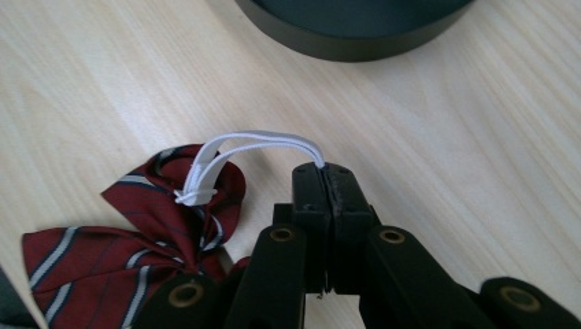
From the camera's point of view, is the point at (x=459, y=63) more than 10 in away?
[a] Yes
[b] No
[b] No
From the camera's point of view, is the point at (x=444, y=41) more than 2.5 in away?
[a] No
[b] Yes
[b] Yes
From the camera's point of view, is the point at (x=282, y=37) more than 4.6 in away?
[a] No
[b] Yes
[b] Yes
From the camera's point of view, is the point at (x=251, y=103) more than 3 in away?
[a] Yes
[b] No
[a] Yes
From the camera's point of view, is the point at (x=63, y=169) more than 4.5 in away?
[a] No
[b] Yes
[b] Yes
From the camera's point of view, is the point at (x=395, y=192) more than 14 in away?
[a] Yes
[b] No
[b] No
